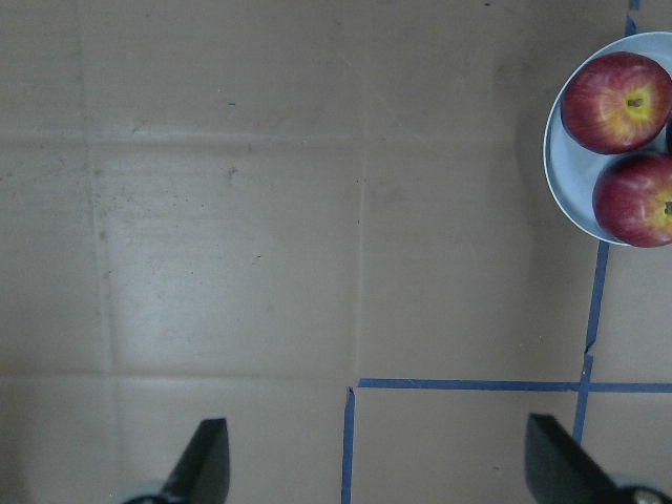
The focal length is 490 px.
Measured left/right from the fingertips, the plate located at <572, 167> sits 20 centimeters right.
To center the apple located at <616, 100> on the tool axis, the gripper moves 20 centimeters right and 15 centimeters up.
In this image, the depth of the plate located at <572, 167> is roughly 44 centimeters.
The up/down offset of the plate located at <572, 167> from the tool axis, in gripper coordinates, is 11 centimeters up.
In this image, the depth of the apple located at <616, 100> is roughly 37 centimeters.
